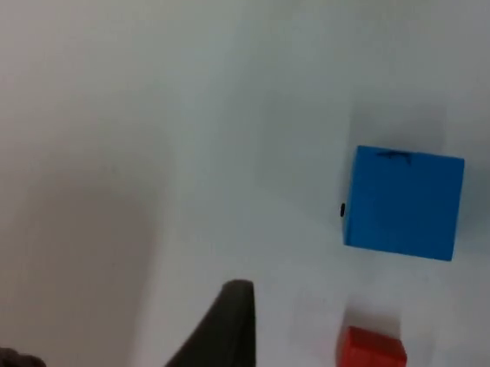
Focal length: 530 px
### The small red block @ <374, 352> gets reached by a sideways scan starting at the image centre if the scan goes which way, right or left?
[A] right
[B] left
[A]

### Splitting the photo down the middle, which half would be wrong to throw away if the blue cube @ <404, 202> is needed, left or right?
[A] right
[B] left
[A]

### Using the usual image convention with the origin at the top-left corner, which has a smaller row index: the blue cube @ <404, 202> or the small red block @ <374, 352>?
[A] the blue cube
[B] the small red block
[A]

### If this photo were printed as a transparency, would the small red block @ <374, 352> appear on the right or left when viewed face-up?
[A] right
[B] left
[A]

